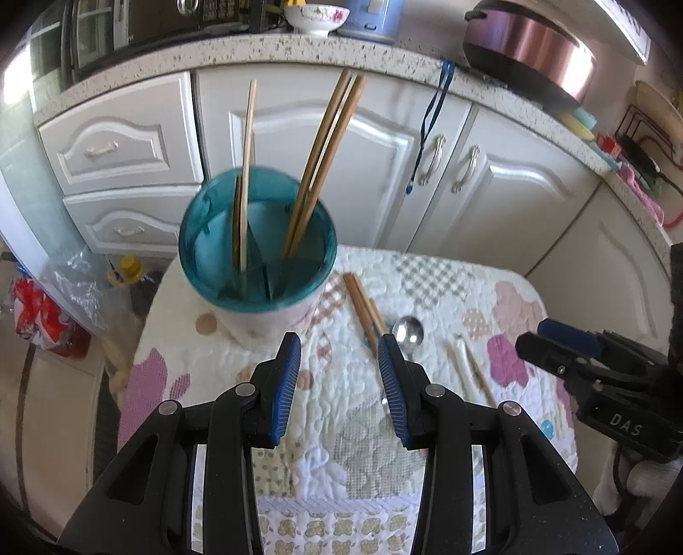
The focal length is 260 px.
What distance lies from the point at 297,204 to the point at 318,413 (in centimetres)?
19.4

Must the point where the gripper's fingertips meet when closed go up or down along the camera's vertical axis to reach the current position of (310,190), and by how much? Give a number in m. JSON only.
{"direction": "up", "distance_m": 0.107}

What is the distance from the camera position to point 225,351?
0.832ft

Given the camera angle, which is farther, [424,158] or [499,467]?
[424,158]

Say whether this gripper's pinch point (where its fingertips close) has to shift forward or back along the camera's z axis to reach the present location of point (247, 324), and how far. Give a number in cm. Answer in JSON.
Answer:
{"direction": "forward", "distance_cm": 4.9}

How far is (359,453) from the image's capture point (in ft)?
0.694

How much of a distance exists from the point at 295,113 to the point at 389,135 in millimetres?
156

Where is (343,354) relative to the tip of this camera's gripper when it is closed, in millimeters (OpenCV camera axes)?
(7, 46, 142)

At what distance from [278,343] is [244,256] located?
8.4cm

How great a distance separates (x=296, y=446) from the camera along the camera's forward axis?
0.207 metres

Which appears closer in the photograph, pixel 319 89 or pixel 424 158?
pixel 319 89

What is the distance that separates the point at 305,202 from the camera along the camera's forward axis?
213 millimetres

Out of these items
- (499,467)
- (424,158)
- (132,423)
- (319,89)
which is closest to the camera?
(499,467)

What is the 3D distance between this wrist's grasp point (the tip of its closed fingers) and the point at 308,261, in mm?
93

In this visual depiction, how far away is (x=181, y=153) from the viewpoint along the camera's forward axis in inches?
14.32

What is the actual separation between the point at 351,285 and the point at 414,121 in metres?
0.283

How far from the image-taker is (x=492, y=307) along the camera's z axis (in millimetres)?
340

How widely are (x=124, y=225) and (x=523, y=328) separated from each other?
82.6 centimetres

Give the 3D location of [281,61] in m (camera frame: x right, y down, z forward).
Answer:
(-0.077, -0.300, 0.264)

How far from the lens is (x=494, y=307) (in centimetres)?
34.0

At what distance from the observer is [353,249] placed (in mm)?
363

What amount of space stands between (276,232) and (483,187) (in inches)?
17.08

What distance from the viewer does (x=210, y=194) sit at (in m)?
0.192

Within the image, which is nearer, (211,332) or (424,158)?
(211,332)

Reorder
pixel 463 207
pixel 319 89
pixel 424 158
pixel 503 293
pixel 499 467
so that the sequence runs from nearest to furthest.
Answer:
pixel 499 467, pixel 319 89, pixel 503 293, pixel 424 158, pixel 463 207

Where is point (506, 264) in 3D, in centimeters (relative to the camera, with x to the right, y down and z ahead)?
(49.4, -4.2, 65.9)

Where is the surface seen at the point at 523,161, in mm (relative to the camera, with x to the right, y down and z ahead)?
(366, -233, 387)
